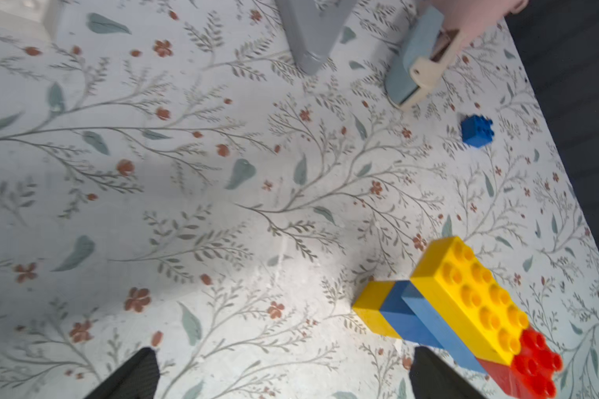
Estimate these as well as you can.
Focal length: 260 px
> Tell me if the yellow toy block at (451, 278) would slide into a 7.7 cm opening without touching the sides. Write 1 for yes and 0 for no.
1
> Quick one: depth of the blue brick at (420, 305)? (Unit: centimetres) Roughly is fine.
around 17 cm
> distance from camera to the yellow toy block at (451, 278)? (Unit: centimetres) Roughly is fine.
around 14 cm
